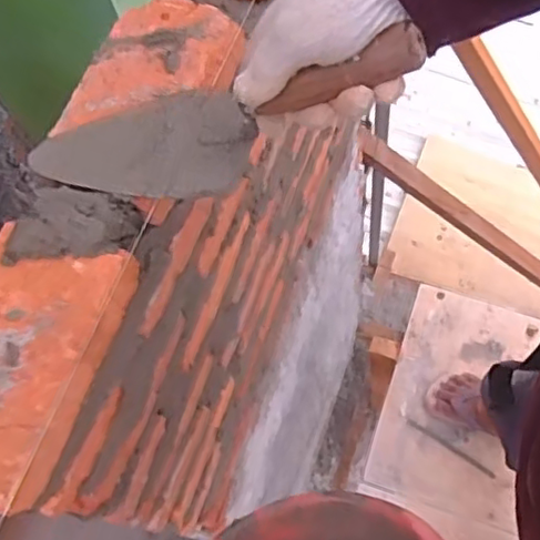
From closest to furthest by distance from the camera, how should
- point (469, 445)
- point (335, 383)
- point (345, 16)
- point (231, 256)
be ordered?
1. point (345, 16)
2. point (231, 256)
3. point (469, 445)
4. point (335, 383)

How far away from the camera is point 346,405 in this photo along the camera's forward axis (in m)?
2.464

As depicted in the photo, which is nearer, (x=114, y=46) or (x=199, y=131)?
(x=199, y=131)

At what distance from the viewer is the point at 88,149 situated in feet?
1.710

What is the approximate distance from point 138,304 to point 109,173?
0.108 meters

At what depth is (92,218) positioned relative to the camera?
50.1cm

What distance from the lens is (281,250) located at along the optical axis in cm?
100.7

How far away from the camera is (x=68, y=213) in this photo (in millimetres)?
502

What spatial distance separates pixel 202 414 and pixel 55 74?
1.448 m

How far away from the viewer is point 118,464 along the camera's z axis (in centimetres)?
62.3

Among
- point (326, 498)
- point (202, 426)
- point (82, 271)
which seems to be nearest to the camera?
point (82, 271)

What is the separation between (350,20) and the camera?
1.238ft

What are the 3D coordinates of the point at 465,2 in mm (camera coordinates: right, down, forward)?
(113, -155, 378)

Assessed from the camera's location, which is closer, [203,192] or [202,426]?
[203,192]

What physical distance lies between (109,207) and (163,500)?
0.415 m

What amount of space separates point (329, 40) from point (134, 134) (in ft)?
0.634

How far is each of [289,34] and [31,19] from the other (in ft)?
5.299

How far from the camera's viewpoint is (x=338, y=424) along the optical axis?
244.6cm

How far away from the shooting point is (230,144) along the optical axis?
19.64 inches

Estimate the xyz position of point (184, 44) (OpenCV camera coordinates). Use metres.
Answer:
(-0.070, -0.187, 0.564)

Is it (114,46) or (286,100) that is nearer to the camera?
(286,100)

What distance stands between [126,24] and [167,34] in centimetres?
3.9

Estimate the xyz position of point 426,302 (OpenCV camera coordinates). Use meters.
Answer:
(0.319, 0.065, 1.367)
